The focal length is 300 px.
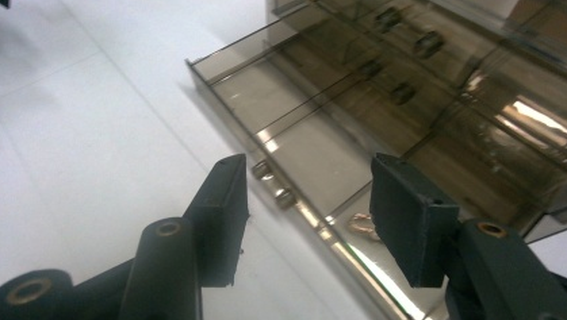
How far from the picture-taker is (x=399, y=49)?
15.8 cm

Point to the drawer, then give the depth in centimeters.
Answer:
(282,120), 22.3 centimeters

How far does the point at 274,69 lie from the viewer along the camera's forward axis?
250 mm

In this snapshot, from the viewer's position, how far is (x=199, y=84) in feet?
0.757

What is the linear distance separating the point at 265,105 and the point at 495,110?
0.485 ft

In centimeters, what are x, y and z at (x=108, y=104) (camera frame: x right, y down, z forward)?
(-13.7, -4.4, 23.0)

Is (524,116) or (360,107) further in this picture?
(360,107)

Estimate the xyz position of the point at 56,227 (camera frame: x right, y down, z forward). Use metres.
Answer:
(-0.141, 0.042, 0.181)

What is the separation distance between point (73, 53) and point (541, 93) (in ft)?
1.081

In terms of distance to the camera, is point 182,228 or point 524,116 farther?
point 524,116

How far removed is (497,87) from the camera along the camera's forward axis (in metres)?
0.133

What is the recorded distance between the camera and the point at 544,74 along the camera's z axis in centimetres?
11.7

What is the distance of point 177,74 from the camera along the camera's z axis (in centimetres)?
24.7

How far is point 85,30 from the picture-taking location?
0.272m

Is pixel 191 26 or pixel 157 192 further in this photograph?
pixel 191 26

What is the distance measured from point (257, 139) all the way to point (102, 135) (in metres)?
0.116

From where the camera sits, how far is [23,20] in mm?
276

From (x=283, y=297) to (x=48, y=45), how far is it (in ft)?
0.965
